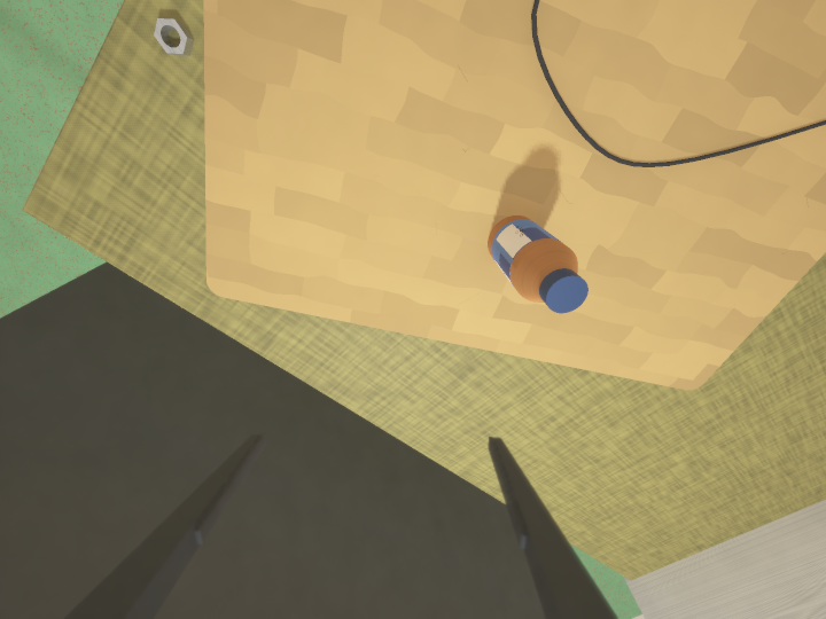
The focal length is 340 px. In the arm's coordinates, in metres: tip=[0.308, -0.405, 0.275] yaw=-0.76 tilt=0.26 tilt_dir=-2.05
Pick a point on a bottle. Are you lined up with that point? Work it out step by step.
Bottle: at (537, 264)
Going straight down, the gripper lands at: (382, 217)
Offset right in the picture ≈ 0.116 m
Offset up in the picture ≈ -0.011 m
Picture right, in the arm's axes = (cos(yaw), sin(yaw)) = (cos(-0.76), sin(-0.76)) = (0.725, -0.689)
Picture up, in the arm's axes = (-sin(yaw), cos(yaw)) = (0.689, 0.725)
Move = offset right · picture right + offset up · picture up = 0.116 · (0.725, -0.689) + (-0.011) · (0.689, 0.725) = (0.077, -0.088) m
Goal = tip + move = (0.308, -0.405) + (0.077, -0.088) = (0.385, -0.493) m
Length of the move = √(0.077² + (-0.088)²) = 0.117 m
Lined up (within 0.02 m)? 0.117 ≥ 0.02, so no
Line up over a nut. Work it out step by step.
Nut: at (165, 41)
Going straight down, the gripper lands at: (382, 217)
Offset right in the picture ≈ -0.150 m
Offset up in the picture ≈ 0.128 m
Picture right, in the arm's axes = (cos(yaw), sin(yaw)) = (cos(-0.76), sin(-0.76)) = (0.725, -0.689)
Picture up, in the arm's axes = (-sin(yaw), cos(yaw)) = (0.689, 0.725)
Move = offset right · picture right + offset up · picture up = -0.150 · (0.725, -0.689) + 0.128 · (0.689, 0.725) = (-0.021, 0.196) m
Goal = tip + move = (0.308, -0.405) + (-0.021, 0.196) = (0.287, -0.209) m
Length of the move = √((-0.021)² + 0.196²) = 0.197 m
Lined up already (within 0.02 m)? 0.197 ≥ 0.02, so no
